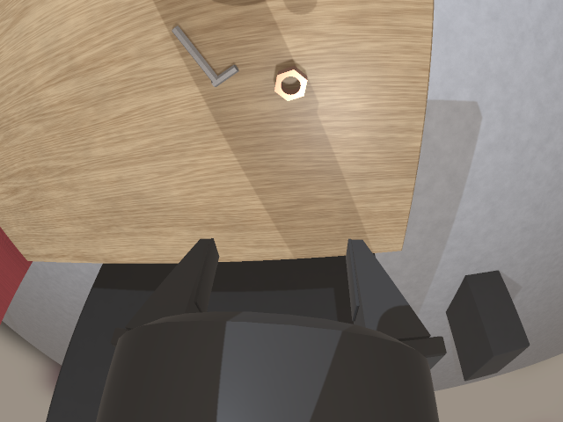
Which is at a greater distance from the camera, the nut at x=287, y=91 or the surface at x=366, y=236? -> the surface at x=366, y=236
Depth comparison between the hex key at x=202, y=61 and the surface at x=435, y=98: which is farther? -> the surface at x=435, y=98
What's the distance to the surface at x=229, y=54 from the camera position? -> approximately 237 mm
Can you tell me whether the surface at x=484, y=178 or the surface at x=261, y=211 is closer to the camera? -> the surface at x=261, y=211
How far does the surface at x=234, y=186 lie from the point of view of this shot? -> approximately 335 mm
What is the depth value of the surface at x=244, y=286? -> approximately 666 mm
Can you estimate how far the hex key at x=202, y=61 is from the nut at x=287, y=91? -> approximately 79 mm
